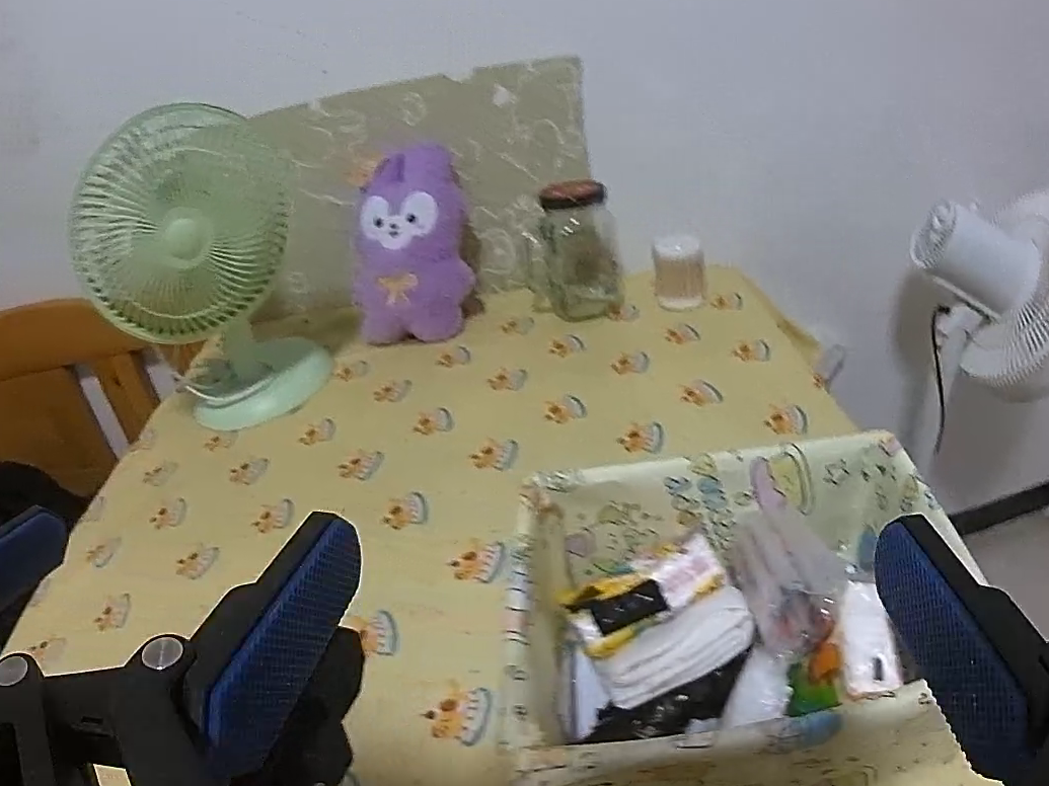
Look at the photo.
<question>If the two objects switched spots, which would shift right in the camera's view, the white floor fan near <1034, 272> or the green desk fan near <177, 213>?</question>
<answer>the green desk fan</answer>
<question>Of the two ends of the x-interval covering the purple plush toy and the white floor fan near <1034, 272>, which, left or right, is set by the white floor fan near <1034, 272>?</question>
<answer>right</answer>
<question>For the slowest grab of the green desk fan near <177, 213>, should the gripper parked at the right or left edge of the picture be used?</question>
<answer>right</answer>
